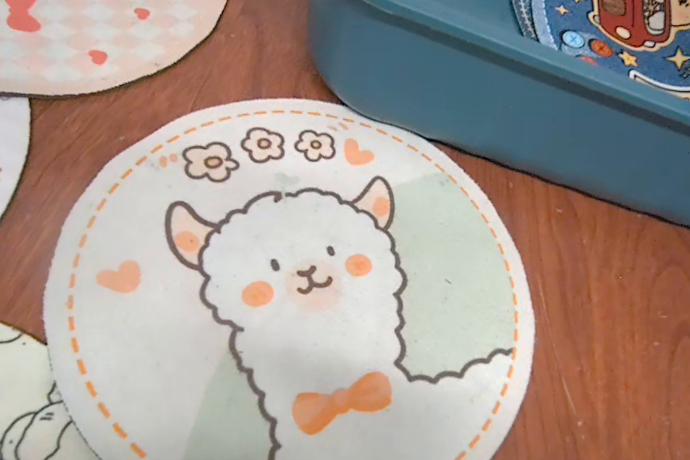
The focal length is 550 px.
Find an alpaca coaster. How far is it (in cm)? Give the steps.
Pixel: (287, 311)
Opposite edges: (54, 363), (525, 283)
Size in the image = sqrt((525 - 54)^2 + (363 - 283)^2) = 478 px
Physical size: about 17.1 cm
Depth = focal length * physical size / size in the image = 550 * 17.1 / 478 = 19.7 cm
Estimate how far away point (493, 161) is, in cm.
26.3
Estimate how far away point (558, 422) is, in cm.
20.5
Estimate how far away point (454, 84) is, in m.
0.220
